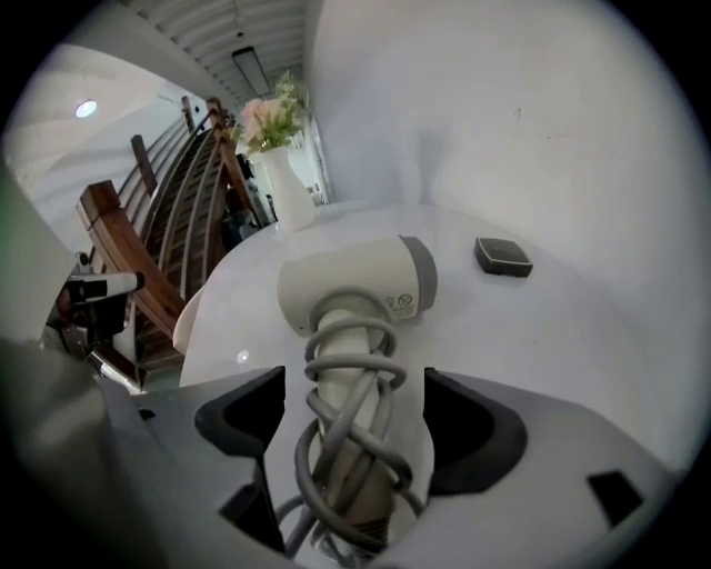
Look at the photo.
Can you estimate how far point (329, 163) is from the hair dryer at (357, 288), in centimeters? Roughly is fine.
237 cm.

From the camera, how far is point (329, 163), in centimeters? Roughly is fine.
183 cm.

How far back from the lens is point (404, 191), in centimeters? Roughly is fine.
56 cm.

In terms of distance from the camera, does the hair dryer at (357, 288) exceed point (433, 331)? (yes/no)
No.

